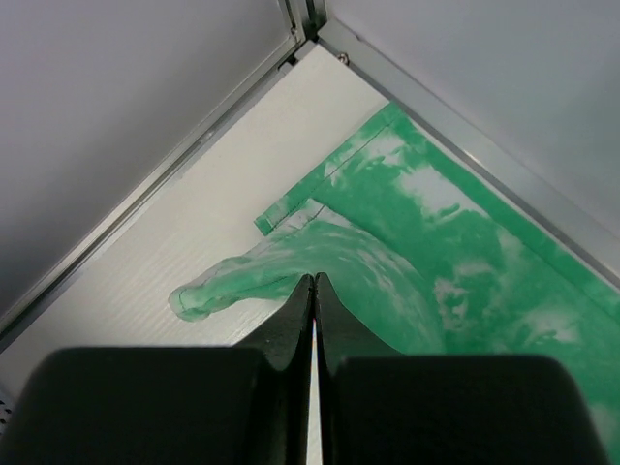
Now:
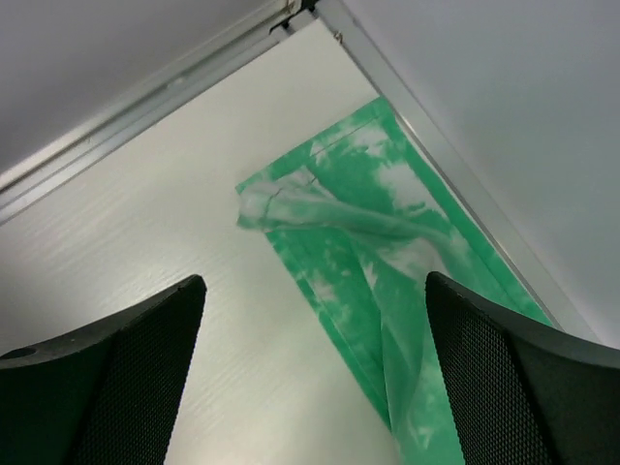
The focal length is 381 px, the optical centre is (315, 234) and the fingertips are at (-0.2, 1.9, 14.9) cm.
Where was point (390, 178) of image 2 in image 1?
[414, 185]
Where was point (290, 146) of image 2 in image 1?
[304, 172]
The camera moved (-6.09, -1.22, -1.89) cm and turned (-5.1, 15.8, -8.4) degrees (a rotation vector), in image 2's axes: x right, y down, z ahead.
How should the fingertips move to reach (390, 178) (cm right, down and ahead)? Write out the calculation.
In image 1: (414, 185)
Lens distortion: small
Corrected for the turn = (414, 185) rotated by (5.1, -15.8, 8.4) degrees = (316, 159)
Disparity in x = 316 - 390 = -74 px
Pixels from centre = 316 - 315 = 1 px
Depth = (focal length × move right - pixels from centre × move ahead) / disparity = (381 × (-6.09) - 1 × (-1.89)) / (-74) = (-2320.29 - (-1.89)) / (-74) = -2318.4 / (-74) = 31.3 cm
Right of the camera = (x - centre x) × depth / focal length = (390 - 315) × 31.3 / 381 = 6.2 cm
Down from the camera = (y - centre y) × depth / focal length = (178 - 234) × 31.3 / 381 = -4.6 cm
Offset = (right, down, depth) - fingertips = (6.2, -4.6, 31.3) - (-0.2, 1.9, 14.9) = (6.4, -6.5, 16.4) cm
Would closing now pinch that exact spot? no
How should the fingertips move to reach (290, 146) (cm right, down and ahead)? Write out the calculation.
In image 1: (304, 172)
Lens distortion: small
Corrected for the turn = (304, 172) rotated by (5.1, -15.8, 8.4) degrees = (207, 124)
Disparity in x = 207 - 290 = -83 px
Pixels from centre = 207 - 315 = -108 px
Depth = (focal length × move right - pixels from centre × move ahead) / disparity = (381 × (-6.09) - (-108) × (-1.89)) / (-83) = (-2320.29 - 204.12) / (-83) = -2524.41 / (-83) = 30.4 cm
Right of the camera = (x - centre x) × depth / focal length = (290 - 315) × 30.4 / 381 = -2.0 cm
Down from the camera = (y - centre y) × depth / focal length = (146 - 234) × 30.4 / 381 = -7.0 cm
Offset = (right, down, depth) - fingertips = (-2.0, -7.0, 30.4) - (-0.2, 1.9, 14.9) = (-1.8, -8.9, 15.5) cm
Would closing now pinch that exact spot? no
